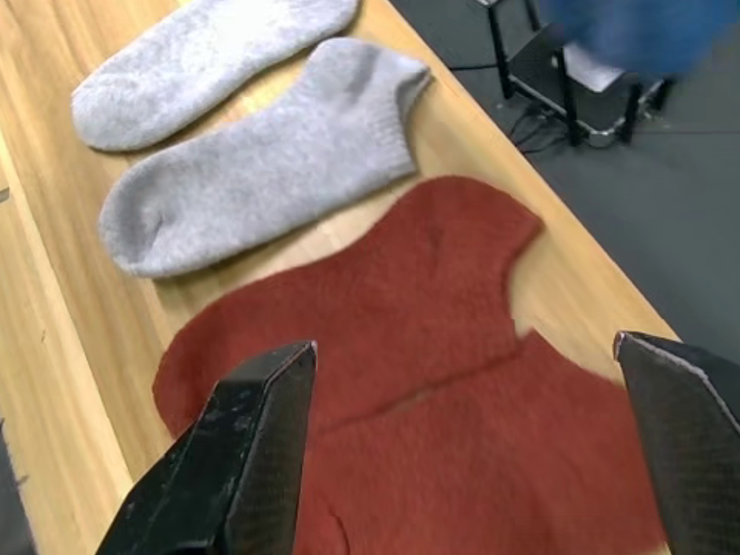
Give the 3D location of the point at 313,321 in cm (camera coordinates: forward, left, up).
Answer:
(29.3, 2.7, -2.1)

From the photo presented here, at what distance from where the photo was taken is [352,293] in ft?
0.967

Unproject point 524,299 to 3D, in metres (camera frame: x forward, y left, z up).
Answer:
(0.279, -0.073, -0.011)

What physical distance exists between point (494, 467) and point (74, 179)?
0.297 metres

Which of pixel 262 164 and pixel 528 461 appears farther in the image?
pixel 262 164

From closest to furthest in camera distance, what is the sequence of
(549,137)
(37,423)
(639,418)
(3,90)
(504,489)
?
(639,418) → (504,489) → (37,423) → (3,90) → (549,137)

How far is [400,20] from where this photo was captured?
1.158 ft

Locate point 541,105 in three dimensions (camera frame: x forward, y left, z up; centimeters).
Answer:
(99.4, -28.8, 28.8)

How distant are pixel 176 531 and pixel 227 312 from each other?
23.8 centimetres

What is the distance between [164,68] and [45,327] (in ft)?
0.555

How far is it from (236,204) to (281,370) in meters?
0.251

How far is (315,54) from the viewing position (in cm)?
33.8

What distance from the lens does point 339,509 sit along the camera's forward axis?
257 millimetres

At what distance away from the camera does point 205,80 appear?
0.367 m

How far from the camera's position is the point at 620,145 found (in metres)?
0.962

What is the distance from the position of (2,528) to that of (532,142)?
89.3cm

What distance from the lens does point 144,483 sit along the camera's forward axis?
2.68 inches

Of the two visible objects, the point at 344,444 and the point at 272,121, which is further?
the point at 272,121

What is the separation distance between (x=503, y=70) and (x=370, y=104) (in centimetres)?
77.0

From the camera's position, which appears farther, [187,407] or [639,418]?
[187,407]

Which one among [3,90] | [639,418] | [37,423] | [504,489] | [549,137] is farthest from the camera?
[549,137]

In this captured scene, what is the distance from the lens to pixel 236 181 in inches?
13.13

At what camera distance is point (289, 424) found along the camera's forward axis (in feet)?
0.284
